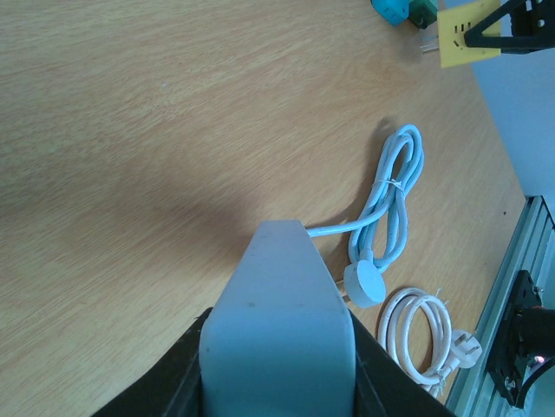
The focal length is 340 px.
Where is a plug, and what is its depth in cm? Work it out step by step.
Pixel: (362, 281)
Endpoints: (354, 263), (373, 305)
Span in pixels = sqrt((373 - 354)^2 + (305 - 263)^2) = 46 px
Actual span ≈ 3.5 cm
Distance = focal length * actual span / span in pixels = 340 * 3.5 / 46 = 25.9 cm
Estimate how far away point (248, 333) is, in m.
0.07
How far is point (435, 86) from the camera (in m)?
0.47
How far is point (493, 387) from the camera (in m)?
0.42
